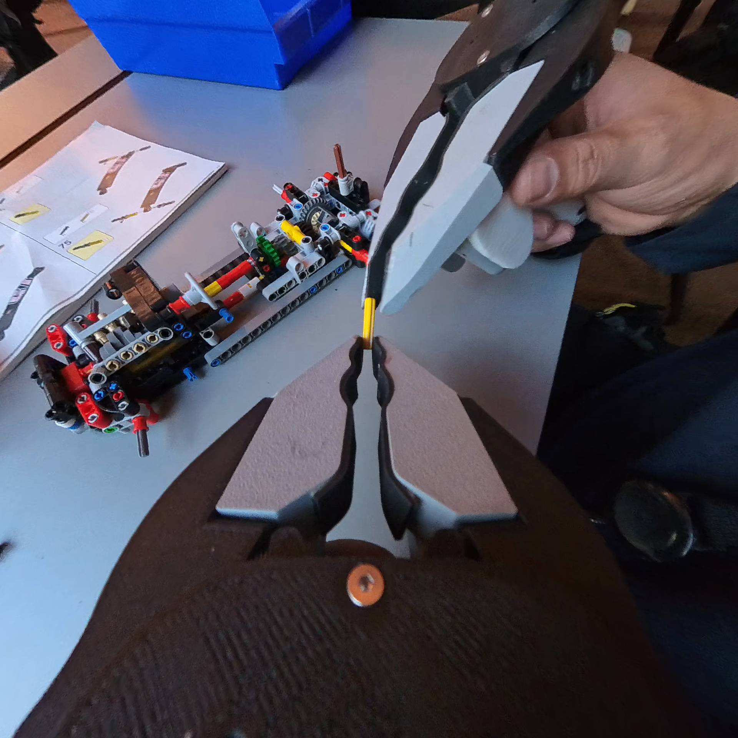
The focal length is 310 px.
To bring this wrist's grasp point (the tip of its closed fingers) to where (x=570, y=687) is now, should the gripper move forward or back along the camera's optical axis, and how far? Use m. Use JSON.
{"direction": "back", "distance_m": 0.112}

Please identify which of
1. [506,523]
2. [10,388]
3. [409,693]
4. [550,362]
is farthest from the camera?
[10,388]

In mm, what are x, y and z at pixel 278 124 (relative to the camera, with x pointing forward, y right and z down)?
(324, -95, -256)

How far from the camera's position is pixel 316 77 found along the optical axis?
36.1 centimetres

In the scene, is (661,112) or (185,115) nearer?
(661,112)

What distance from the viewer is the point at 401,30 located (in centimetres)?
39.1

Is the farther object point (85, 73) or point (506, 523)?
point (85, 73)

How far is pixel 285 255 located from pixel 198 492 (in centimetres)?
19.1

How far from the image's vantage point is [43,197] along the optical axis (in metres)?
0.298

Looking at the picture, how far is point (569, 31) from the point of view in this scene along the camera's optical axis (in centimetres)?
10.4

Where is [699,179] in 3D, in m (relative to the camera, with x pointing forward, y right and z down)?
(0.140, 0.149, -0.086)

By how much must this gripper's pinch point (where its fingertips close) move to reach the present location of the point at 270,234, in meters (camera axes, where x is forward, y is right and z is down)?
(0.075, -0.072, -0.084)

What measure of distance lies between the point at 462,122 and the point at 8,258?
1.210 feet

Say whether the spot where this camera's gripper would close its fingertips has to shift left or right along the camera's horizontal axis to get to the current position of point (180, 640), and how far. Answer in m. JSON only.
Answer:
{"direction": "left", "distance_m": 0.026}

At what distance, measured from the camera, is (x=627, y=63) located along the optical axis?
5.31 inches

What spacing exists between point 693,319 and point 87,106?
1.421 metres

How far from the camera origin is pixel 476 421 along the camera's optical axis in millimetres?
87

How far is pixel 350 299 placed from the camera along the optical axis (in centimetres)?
21.8

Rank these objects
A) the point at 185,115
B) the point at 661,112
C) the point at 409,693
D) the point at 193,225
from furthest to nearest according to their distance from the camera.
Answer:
1. the point at 185,115
2. the point at 193,225
3. the point at 661,112
4. the point at 409,693

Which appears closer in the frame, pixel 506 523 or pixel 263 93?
pixel 506 523

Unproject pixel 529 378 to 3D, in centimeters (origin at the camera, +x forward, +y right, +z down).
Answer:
(18.0, 9.4, 0.5)

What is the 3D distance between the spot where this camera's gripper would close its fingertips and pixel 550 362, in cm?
11.2

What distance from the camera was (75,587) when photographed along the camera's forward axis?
15.6cm

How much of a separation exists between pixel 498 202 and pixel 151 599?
0.159 meters

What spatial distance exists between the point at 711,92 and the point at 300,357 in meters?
0.233

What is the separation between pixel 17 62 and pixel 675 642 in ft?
9.647

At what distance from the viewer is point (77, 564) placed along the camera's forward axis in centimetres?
16.0
